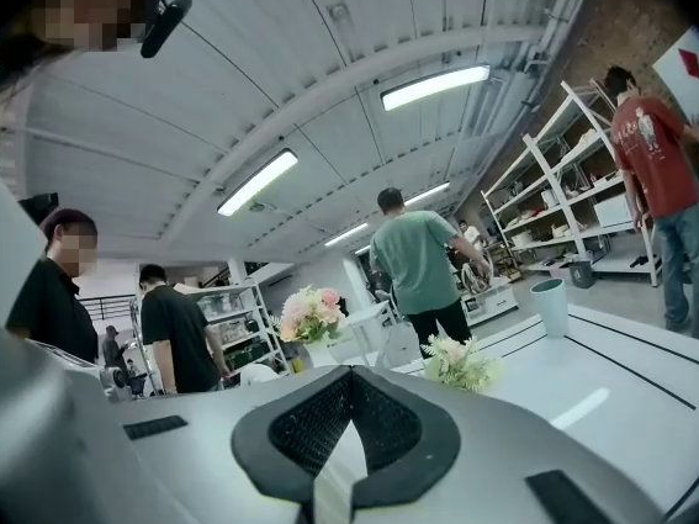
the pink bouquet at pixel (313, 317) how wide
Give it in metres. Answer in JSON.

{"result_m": 0.131}

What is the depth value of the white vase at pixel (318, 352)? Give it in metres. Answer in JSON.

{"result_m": 0.433}

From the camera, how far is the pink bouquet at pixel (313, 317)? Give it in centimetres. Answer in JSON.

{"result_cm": 38.9}

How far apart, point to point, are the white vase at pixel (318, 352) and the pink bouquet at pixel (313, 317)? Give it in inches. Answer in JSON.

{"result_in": 4.2}

